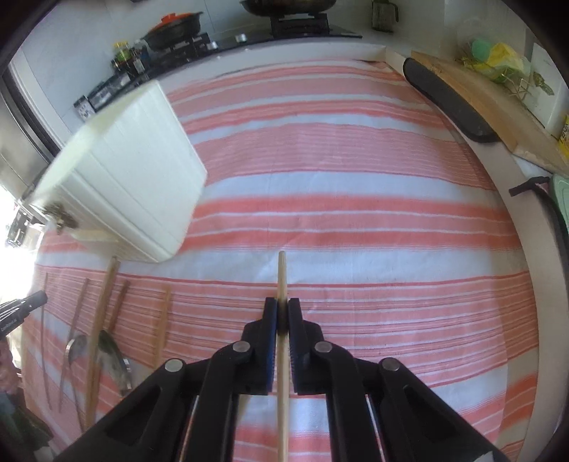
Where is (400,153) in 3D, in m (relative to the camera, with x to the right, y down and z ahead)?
(0.126, -0.097, 0.189)

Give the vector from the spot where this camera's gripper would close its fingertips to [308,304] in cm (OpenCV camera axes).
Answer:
(1.8, 0.2, 1.2)

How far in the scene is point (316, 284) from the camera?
0.146 meters

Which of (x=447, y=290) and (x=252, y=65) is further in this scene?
(x=252, y=65)

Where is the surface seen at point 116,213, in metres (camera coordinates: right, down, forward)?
(-0.116, -0.023, 0.122)

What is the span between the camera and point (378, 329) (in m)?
0.124

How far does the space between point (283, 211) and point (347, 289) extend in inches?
3.14

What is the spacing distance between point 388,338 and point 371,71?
0.483 metres

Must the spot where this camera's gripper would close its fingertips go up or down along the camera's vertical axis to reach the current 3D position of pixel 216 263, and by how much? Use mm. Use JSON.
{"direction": "up", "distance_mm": 23}

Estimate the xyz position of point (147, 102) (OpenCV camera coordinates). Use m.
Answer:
(-0.106, -0.114, 0.122)

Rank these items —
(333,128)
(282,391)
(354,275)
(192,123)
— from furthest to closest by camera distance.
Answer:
(192,123) → (333,128) → (354,275) → (282,391)

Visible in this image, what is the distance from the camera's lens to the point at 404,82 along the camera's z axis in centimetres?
28.5

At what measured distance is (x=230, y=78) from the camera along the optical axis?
1.232 ft

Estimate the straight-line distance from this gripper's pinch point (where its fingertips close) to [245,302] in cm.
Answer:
3.2

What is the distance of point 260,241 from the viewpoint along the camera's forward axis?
0.548ft

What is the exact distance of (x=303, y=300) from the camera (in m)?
0.143

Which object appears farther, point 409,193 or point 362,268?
point 409,193

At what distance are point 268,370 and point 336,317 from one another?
76mm

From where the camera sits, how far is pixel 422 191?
0.542ft

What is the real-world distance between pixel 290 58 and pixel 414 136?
373 mm

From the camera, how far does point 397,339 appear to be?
0.389 feet

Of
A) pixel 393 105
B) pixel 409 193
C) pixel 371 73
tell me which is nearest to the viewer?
pixel 409 193

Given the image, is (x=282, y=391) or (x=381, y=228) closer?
(x=282, y=391)

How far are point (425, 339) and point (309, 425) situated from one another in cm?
9.4

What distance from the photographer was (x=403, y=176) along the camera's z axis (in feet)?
0.575

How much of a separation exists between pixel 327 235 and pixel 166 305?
139 millimetres

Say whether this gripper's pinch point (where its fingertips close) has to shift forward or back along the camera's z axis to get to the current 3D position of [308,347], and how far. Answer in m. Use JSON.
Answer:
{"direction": "back", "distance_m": 0.051}
